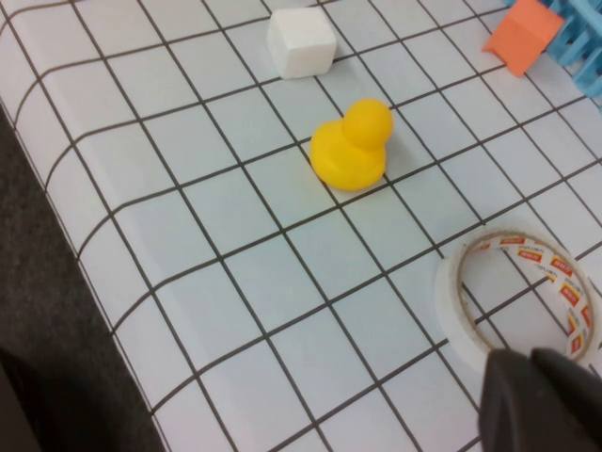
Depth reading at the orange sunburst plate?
no orange sunburst plate in this image
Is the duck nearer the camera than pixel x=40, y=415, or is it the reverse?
the duck
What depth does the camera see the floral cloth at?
not in frame
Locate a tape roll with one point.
x=451, y=298
